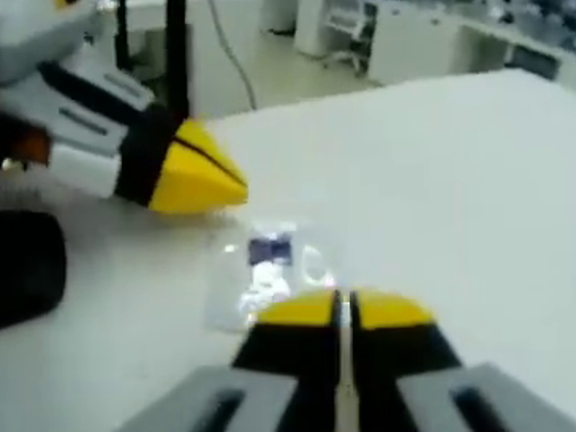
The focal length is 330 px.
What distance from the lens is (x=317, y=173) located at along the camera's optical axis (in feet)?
0.765

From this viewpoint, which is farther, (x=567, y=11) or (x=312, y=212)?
(x=567, y=11)

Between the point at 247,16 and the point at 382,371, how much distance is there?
1.837 m

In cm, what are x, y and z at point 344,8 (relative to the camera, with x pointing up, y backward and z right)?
(193.5, -264.8, 47.9)

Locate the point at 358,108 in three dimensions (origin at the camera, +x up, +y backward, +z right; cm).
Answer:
(11.3, -33.1, 7.3)

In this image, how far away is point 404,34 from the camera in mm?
2158

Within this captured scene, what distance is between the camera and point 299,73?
2.798 meters

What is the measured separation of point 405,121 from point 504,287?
215mm

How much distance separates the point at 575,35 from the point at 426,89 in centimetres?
475.6

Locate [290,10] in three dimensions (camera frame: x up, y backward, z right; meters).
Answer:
(2.597, -3.664, -0.053)

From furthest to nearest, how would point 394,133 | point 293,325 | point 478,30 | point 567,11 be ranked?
point 567,11 > point 478,30 > point 394,133 > point 293,325

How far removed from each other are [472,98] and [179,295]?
1.447 ft

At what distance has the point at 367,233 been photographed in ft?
0.614

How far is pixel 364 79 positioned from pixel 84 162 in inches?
118.27

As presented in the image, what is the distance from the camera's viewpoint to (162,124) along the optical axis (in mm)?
154

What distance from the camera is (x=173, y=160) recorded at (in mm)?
151

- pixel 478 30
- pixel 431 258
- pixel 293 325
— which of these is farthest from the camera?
pixel 478 30

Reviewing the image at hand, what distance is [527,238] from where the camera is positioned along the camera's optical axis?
0.177m

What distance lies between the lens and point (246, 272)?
0.536 feet

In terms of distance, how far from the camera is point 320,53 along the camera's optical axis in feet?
10.160

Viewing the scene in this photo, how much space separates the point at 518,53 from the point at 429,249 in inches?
114.79

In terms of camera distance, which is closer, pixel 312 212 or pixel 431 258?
pixel 431 258

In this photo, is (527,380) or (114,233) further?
(114,233)
